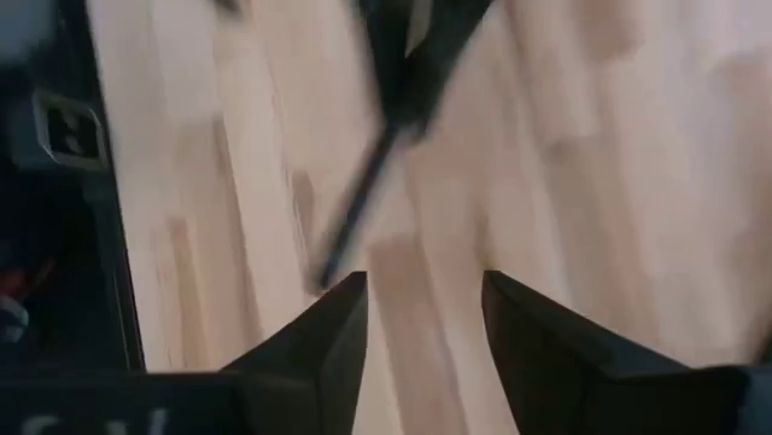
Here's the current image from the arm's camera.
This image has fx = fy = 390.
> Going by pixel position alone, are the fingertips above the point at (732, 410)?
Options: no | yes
yes
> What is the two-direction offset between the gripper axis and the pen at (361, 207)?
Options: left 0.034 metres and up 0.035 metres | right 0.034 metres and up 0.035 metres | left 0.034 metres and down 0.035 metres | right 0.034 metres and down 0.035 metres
left 0.034 metres and down 0.035 metres
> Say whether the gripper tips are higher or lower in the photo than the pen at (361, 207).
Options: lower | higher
lower
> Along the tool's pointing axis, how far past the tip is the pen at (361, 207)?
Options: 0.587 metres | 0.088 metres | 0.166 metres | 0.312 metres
0.166 metres
